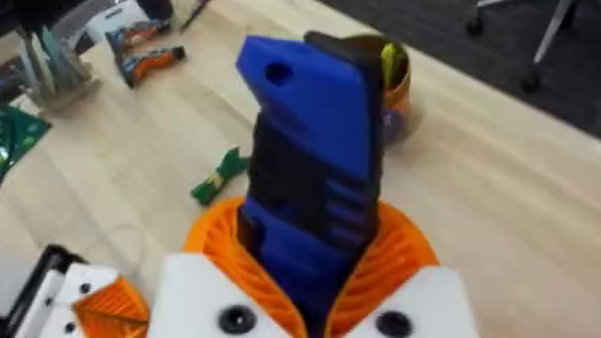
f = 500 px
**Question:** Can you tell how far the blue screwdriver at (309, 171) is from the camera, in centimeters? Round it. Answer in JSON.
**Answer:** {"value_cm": 16}

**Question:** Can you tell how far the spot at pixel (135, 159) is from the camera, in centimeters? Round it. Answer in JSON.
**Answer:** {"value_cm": 85}

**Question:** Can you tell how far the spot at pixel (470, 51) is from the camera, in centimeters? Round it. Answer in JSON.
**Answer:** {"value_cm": 204}

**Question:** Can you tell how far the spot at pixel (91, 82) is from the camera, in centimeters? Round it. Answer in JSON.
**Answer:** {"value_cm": 100}

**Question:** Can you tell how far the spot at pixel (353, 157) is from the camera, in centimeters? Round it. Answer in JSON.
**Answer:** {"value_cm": 16}

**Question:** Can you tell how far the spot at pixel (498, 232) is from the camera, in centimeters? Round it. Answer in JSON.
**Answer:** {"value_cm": 62}

